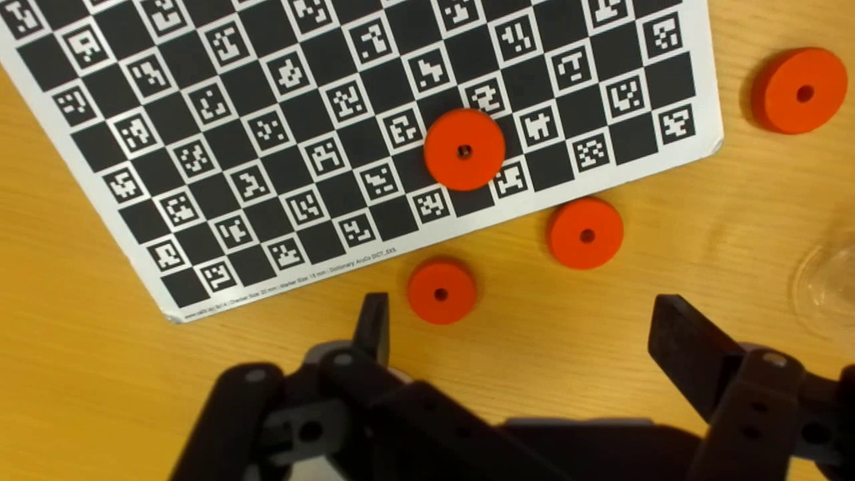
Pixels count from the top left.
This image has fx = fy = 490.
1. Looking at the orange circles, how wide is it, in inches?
1.5
